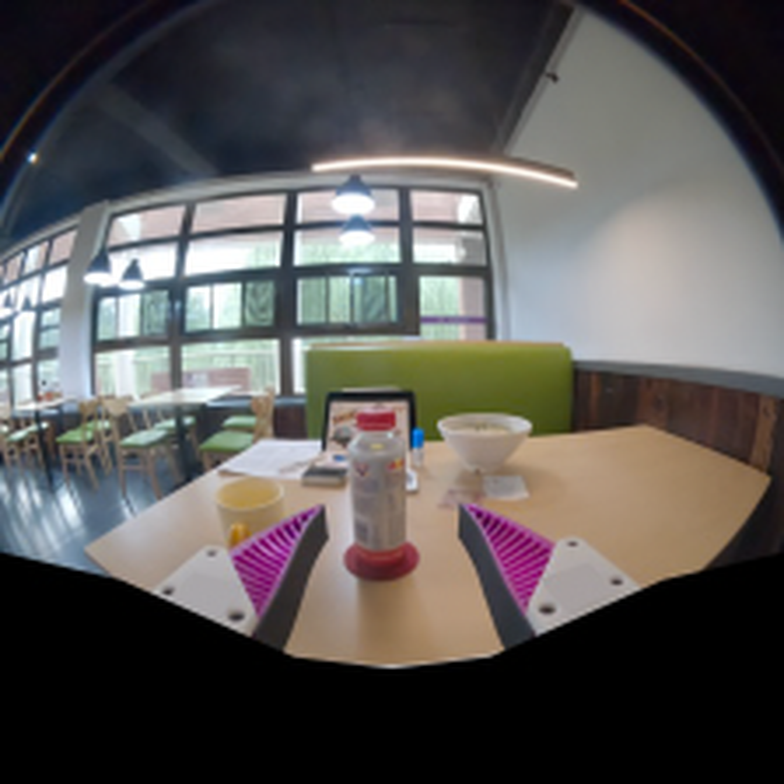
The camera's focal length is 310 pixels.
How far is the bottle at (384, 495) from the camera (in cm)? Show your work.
True size ≈ 5.2 cm
Edge pixels: (351, 495), (404, 495)
Size in the image = 404 − 351 = 53 px
Depth = focal length × true size ÷ size in the image = 310 × 5.2 ÷ 53 = 30.4 cm
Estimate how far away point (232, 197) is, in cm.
253.3
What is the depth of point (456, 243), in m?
2.912
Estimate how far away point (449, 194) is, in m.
2.822
